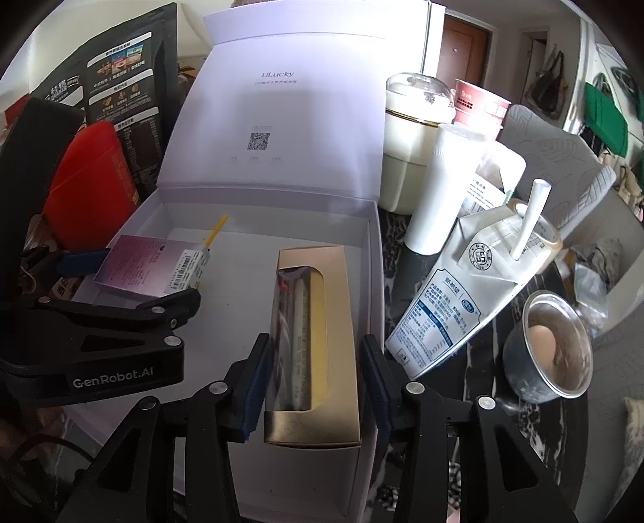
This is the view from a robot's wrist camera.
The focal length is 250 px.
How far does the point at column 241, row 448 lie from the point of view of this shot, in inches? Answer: The depth is 4.9 inches.
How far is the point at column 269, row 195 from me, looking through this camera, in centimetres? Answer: The camera is 20.7 centimetres from the point at column 269, row 195.
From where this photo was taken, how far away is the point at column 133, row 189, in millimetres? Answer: 184 millimetres.
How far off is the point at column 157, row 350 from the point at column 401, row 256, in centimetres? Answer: Approximately 22.3 centimetres.
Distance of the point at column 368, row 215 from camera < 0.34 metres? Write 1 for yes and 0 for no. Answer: 1
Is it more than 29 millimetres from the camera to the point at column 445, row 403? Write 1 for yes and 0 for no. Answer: 1
